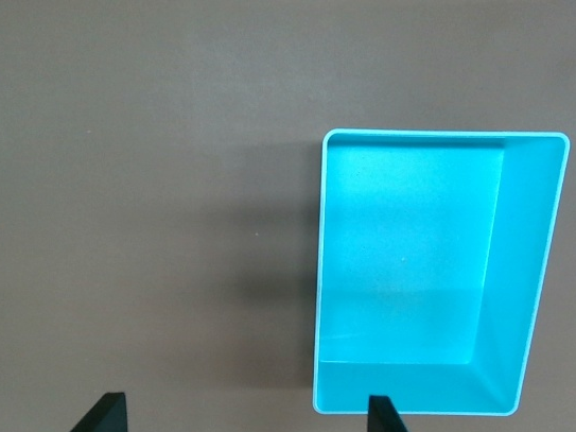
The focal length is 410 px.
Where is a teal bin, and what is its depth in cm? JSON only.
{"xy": [437, 218], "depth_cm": 51.8}
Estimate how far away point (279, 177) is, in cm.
50.7
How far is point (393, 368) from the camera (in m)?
0.56
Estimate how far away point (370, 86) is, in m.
0.48
